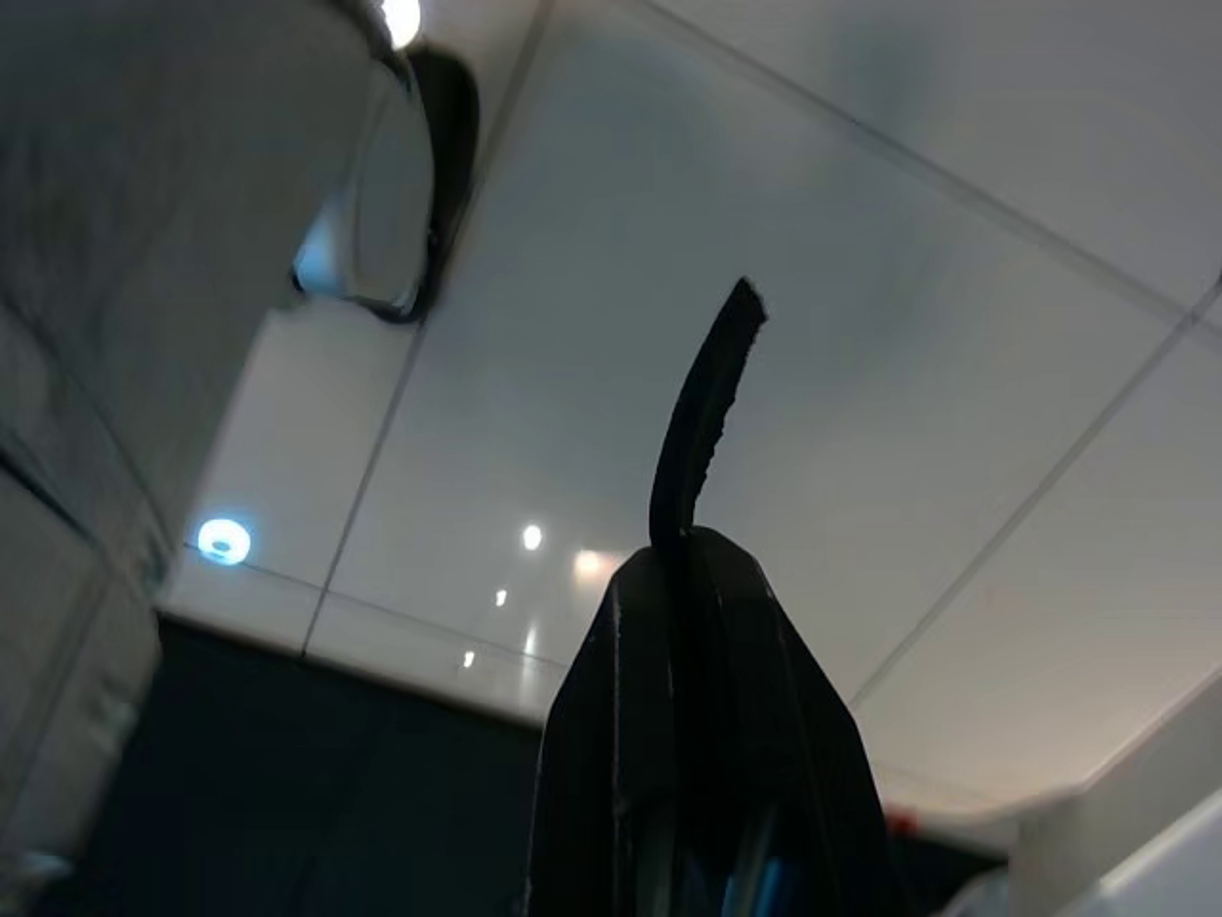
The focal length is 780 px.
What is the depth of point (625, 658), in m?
0.078
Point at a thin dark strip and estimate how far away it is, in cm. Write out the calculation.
Location: (705, 411)
Endpoints: (655, 547), (748, 282)
Apparent size = sqrt((748 - 655)^2 + (547 - 282)^2) = 281 px
Actual size ≈ 3.8 cm
Depth = focal length * actual size / apparent size = 780 * 3.8 / 281 = 10.5 cm
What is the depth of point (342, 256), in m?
0.330
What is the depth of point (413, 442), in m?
0.682
